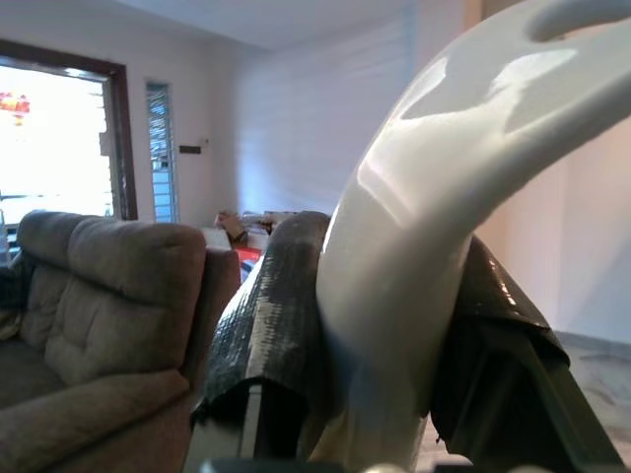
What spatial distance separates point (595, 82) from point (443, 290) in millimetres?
36

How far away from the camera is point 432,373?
0.065 m

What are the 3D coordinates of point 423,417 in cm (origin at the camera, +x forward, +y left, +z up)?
(7.0, -1.9, -3.3)

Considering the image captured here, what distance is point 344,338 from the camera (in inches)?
2.30

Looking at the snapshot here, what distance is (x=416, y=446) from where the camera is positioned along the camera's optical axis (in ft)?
0.239

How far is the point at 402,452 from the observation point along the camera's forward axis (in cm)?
7.1

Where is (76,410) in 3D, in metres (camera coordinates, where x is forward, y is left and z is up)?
(0.918, 0.557, -0.421)

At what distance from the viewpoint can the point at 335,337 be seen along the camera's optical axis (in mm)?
59

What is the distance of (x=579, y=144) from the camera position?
0.059 metres

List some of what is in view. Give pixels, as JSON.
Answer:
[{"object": "white handle", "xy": [415, 257]}]

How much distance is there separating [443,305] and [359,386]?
0.018 meters

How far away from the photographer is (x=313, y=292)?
62 millimetres

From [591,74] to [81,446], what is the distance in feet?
3.722

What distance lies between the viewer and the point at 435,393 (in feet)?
0.222
